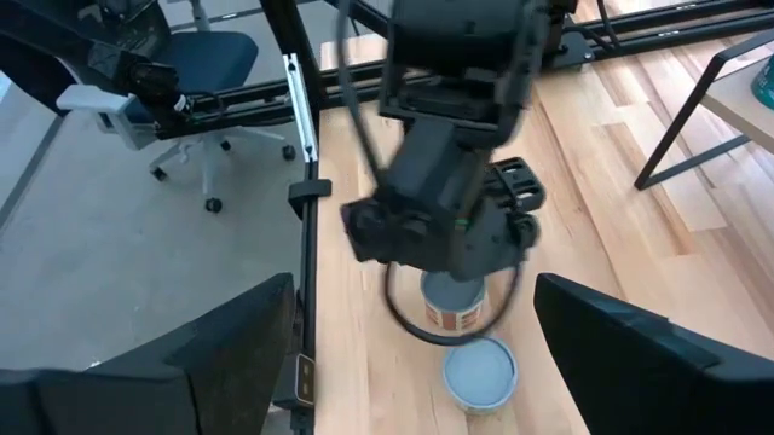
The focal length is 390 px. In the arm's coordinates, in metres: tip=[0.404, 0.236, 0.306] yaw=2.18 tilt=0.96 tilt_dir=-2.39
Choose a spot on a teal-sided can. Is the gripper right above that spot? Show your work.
Teal-sided can: pixel (762, 86)
Going straight down, the gripper lands at: (459, 424)
Gap right in the picture ≈ 0.281 m
Gap up in the picture ≈ 0.233 m
Picture right, in the arm's axes = (cos(yaw), sin(yaw)) = (cos(2.18), sin(2.18)) = (-0.572, 0.820)
Picture up, in the arm's axes = (-sin(yaw), cos(yaw)) = (-0.820, -0.572)
Move = gap right * picture right + gap up * picture up = 0.281 * (-0.572, 0.820) + 0.233 * (-0.820, -0.572) = (-0.352, 0.097) m
Goal = tip + move = (0.404, 0.236) + (-0.352, 0.097) = (0.052, 0.333) m
Length of the move = sqrt((-0.352)^2 + 0.097^2) = 0.365 m
Lined up (within 0.02 m)? 0.365 >= 0.02, so no
